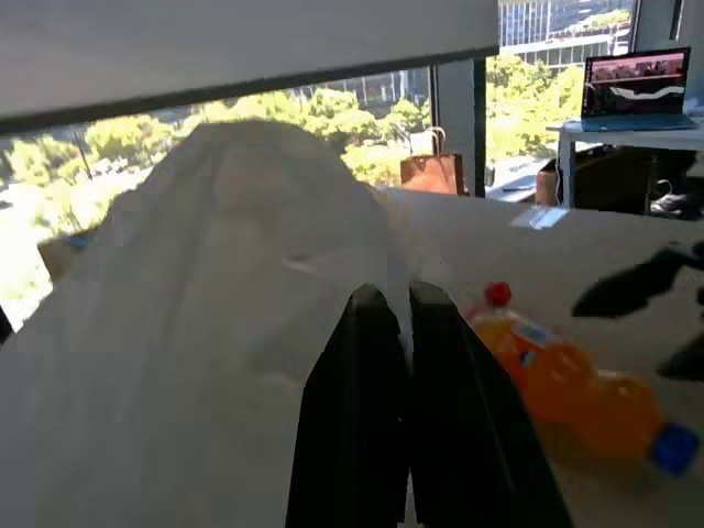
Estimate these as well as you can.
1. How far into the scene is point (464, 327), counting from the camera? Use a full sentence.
The depth of point (464, 327) is 7.6cm.
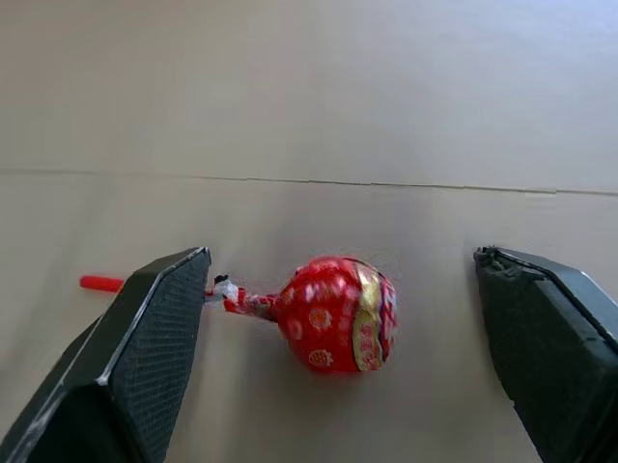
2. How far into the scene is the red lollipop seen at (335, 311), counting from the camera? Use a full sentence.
The depth of the red lollipop seen at (335, 311) is 8.2cm.
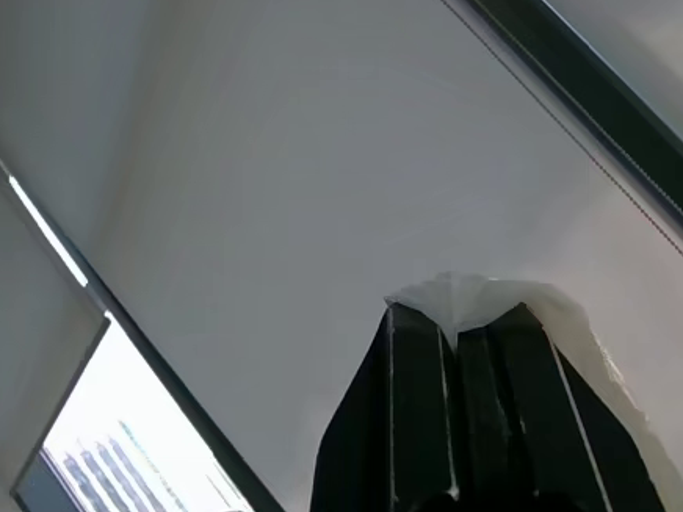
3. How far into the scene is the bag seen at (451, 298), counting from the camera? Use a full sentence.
The depth of the bag seen at (451, 298) is 8.9cm.
